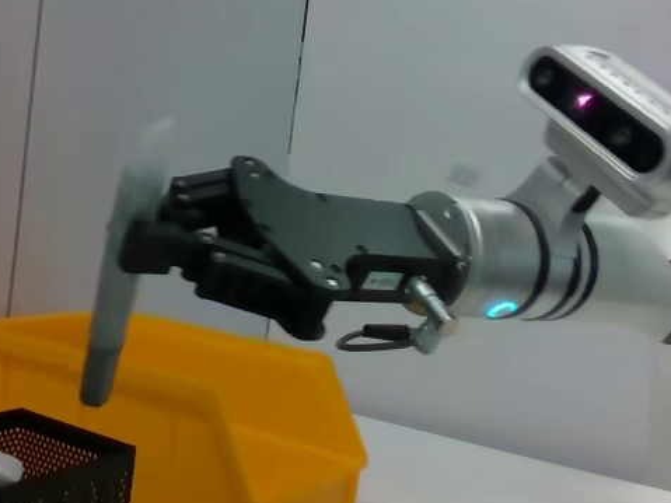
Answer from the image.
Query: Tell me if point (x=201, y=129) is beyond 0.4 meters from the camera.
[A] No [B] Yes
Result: B
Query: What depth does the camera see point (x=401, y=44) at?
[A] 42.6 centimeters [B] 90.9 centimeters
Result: B
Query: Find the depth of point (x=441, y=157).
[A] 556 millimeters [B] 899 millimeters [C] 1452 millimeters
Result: B
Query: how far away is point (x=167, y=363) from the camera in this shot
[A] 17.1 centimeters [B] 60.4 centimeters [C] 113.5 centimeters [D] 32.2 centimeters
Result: B
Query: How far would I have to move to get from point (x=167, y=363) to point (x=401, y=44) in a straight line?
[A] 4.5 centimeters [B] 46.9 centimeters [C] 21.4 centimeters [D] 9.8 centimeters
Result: B
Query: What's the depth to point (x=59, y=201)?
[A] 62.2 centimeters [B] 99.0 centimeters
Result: A
